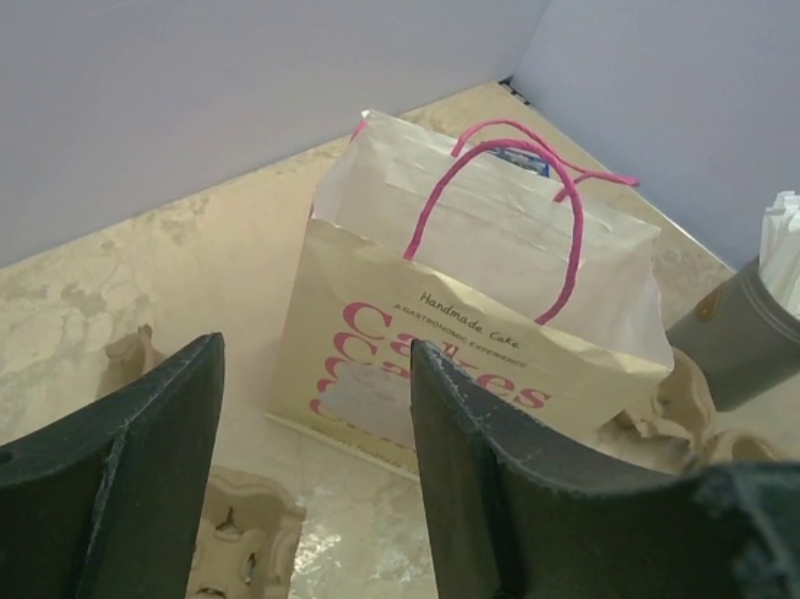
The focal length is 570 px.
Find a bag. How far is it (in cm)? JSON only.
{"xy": [589, 353], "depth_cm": 29.7}
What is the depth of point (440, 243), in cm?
43.2
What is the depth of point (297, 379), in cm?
43.8
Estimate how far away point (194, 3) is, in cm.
49.1
